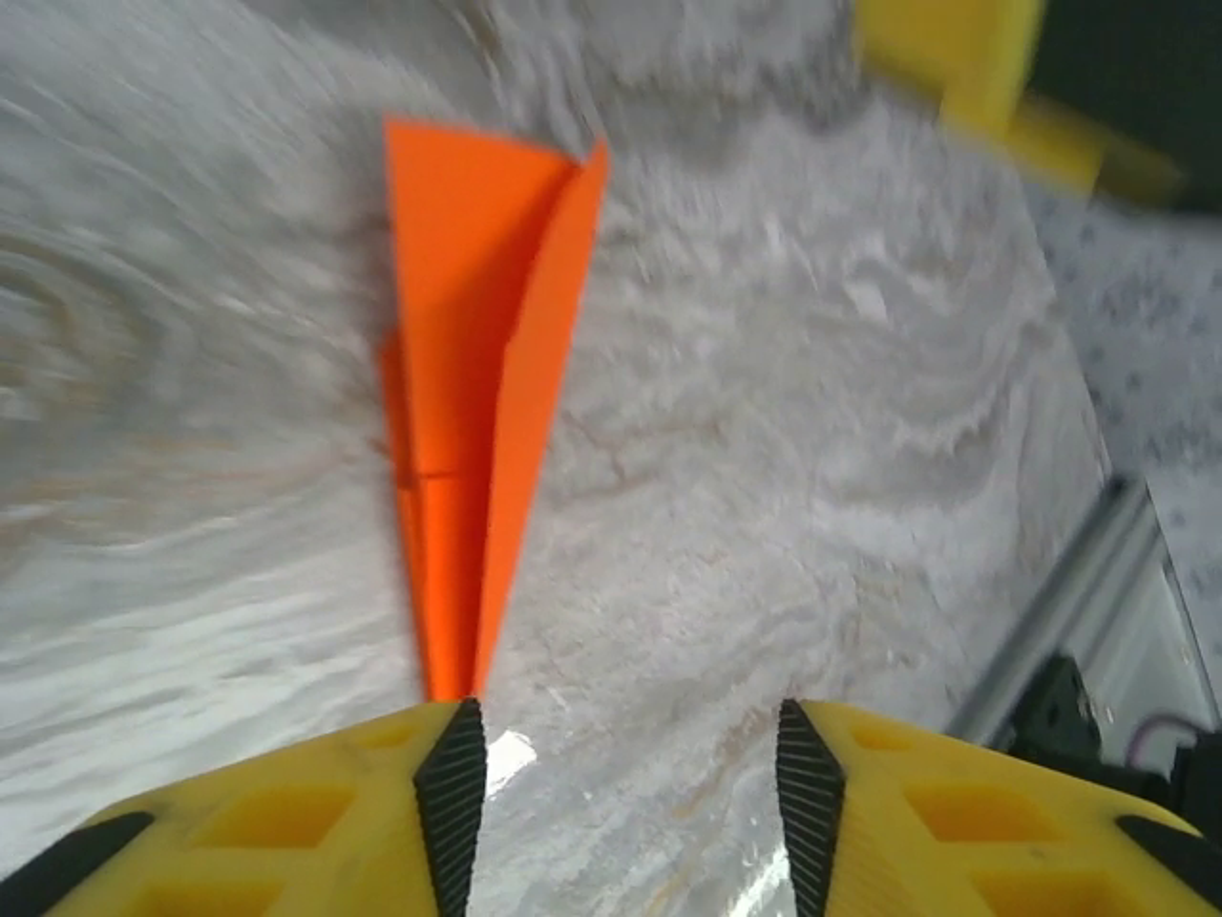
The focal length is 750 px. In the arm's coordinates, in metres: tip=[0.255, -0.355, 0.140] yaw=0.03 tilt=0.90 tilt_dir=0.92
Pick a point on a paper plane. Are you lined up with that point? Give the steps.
Paper plane: pixel (482, 362)
Where the gripper would land if lowered vertically: (323, 677)
Error right in the picture ≈ 0.034 m
Error up in the picture ≈ 0.088 m
Picture right, in the arm's axes = (cos(yaw), sin(yaw)) = (cos(0.03), sin(0.03)) = (1.000, 0.030)
Picture up, in the arm's axes = (-sin(yaw), cos(yaw)) = (-0.030, 1.000)
Move = error right × picture right + error up × picture up = 0.034 × (1.000, 0.030) + 0.088 × (-0.030, 1.000) = (0.031, 0.089) m
Goal = tip + move = (0.255, -0.355) + (0.031, 0.089) = (0.286, -0.266) m
Distance to move = √(0.031² + 0.089²) = 0.094 m
Lined up (within 0.02 m)? 0.094 ≥ 0.02, so no
